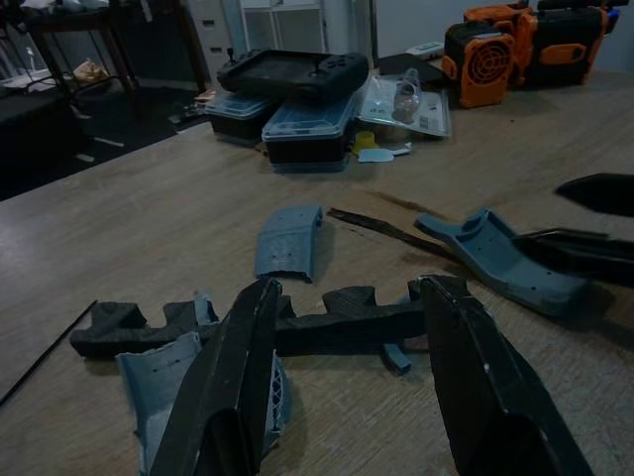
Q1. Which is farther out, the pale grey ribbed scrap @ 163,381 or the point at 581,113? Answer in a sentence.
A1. Given the pale grey ribbed scrap @ 163,381 and the point at 581,113, the farther one from the lens is the point at 581,113.

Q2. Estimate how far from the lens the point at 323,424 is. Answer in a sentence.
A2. Measured from the camera, the point at 323,424 is 21.3 cm away.

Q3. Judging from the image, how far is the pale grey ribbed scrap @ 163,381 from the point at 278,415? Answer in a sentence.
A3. The 3D distance between the pale grey ribbed scrap @ 163,381 and the point at 278,415 comes to 7.4 cm.

